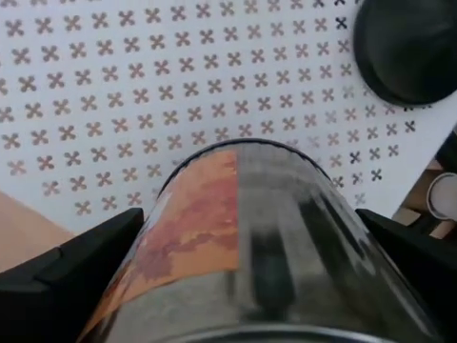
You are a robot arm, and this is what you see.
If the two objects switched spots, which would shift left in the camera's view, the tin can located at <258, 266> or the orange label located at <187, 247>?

The tin can

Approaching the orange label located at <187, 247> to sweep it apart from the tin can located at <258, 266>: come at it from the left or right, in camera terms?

Right

